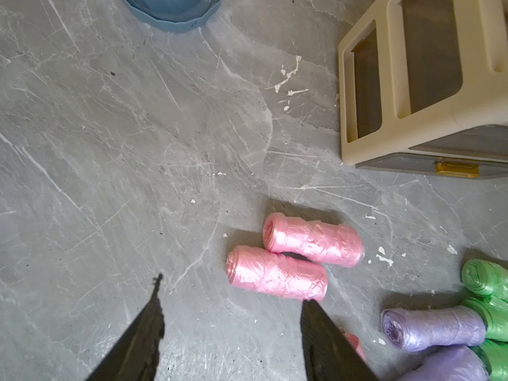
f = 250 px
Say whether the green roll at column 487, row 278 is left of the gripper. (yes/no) no
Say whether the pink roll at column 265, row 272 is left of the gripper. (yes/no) no
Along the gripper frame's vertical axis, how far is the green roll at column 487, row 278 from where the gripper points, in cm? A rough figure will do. down: 15 centimetres
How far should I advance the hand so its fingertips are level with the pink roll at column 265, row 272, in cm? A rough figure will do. ~11 centimetres
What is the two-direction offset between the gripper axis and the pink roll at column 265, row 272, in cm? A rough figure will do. right: 4 centimetres / down: 10 centimetres
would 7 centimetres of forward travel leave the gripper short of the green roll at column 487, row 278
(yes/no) yes
